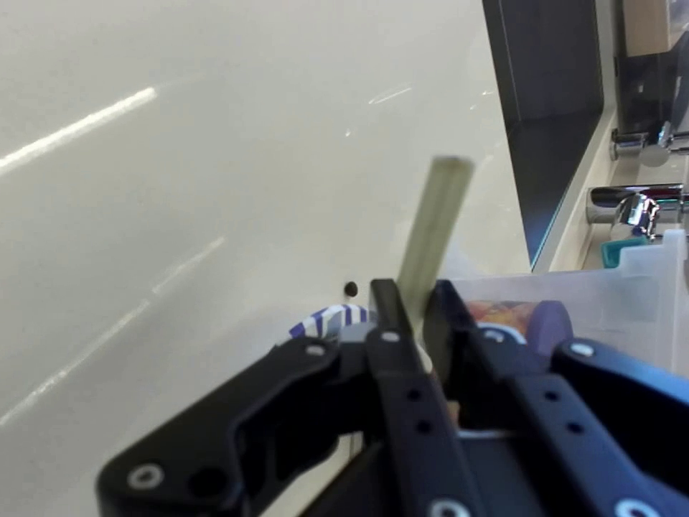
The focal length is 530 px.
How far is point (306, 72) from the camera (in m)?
0.251
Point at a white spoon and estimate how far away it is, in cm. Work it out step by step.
Location: (436, 222)
Edge pixels: (409, 235), (447, 247)
Apparent span = sqrt((447 - 409)^2 + (247 - 235)^2) = 40 px
Real span: about 1.2 cm
Depth = focal length * real span / apparent span = 530 * 1.2 / 40 = 15.9 cm
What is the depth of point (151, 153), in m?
0.185
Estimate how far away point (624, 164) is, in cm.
87.0
